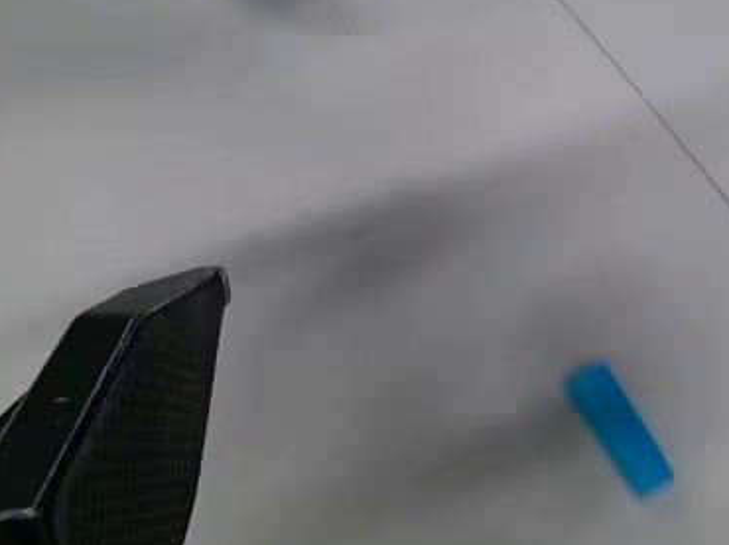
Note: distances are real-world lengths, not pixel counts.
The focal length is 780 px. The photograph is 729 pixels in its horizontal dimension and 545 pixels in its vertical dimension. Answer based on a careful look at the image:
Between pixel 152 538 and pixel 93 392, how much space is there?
0.018m

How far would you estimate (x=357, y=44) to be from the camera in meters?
0.254

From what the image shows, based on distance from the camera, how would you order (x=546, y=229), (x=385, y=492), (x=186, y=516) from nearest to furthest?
(x=186, y=516), (x=385, y=492), (x=546, y=229)

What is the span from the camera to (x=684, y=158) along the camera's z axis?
0.265m

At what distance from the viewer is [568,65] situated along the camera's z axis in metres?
0.277

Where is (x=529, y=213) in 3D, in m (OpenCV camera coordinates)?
(0.050, -0.018, 0.235)

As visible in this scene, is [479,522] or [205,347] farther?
[479,522]

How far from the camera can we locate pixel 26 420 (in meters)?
0.066

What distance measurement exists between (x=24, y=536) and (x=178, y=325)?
0.101 feet

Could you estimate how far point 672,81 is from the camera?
28.6 centimetres

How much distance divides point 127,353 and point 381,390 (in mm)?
121

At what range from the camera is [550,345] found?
21.0 centimetres

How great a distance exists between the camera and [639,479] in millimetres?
192

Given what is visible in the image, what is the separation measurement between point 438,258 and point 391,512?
7.4 centimetres

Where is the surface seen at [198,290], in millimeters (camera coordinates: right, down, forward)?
(-20, 2, 94)

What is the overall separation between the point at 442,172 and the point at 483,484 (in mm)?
95

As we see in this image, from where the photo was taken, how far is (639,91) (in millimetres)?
279

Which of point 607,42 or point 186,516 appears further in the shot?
point 607,42

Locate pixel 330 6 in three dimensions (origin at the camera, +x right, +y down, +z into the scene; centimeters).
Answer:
(-1.1, -8.9, 25.9)

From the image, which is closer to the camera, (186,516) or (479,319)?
(186,516)

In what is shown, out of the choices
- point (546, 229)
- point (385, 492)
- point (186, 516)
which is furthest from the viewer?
point (546, 229)

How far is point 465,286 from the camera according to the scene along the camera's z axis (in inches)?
8.43

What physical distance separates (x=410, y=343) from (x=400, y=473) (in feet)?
0.115
